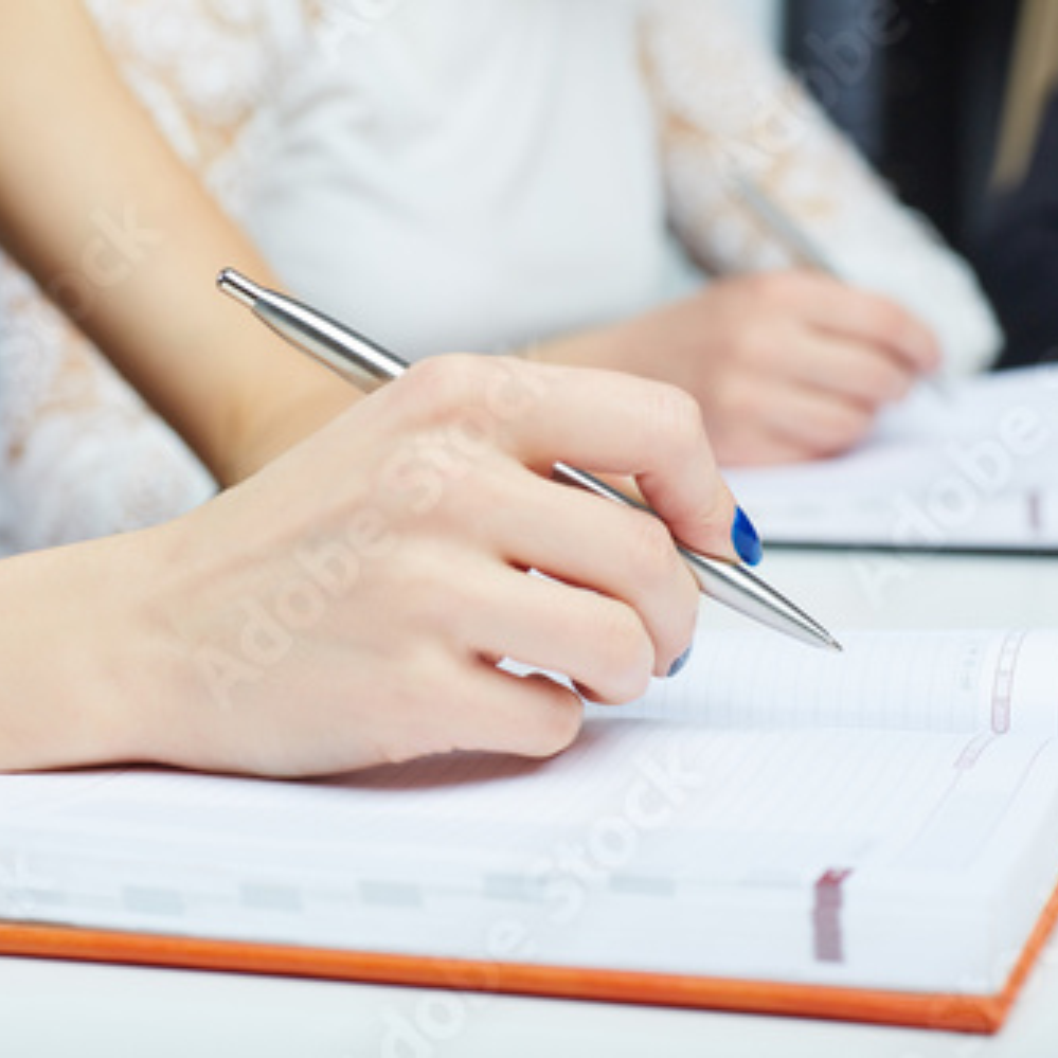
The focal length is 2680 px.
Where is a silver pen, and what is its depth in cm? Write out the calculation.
Pixel: (386, 370)
Endpoints: (220, 274), (837, 649)
Apparent size = sqrt((837 - 220)^2 + (649 - 274)^2) = 722 px
Actual size: about 13.2 cm
Distance from the camera = focal length * actual size / apparent size = 2680 * 13.2 / 722 = 49.0 cm
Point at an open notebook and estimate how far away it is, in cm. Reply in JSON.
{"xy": [583, 843], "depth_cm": 41.4}
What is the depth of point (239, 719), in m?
0.457
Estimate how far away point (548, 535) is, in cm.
44.6
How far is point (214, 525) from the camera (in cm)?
46.5
